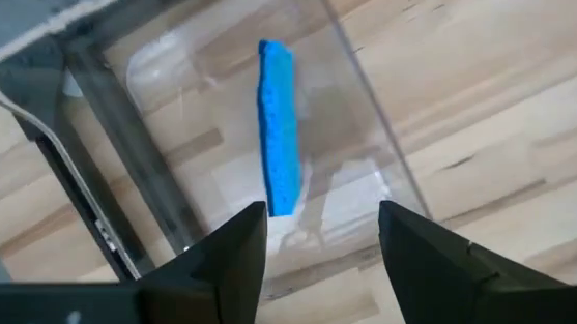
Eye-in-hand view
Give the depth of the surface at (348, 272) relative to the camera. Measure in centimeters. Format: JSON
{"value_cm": 27}

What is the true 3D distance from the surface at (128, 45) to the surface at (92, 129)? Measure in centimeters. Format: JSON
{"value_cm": 7}

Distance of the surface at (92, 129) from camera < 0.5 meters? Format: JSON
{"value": true}

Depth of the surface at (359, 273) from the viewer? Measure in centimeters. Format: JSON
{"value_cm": 27}

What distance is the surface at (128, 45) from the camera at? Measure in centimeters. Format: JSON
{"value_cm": 26}

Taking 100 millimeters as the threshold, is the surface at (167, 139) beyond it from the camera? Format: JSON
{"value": true}

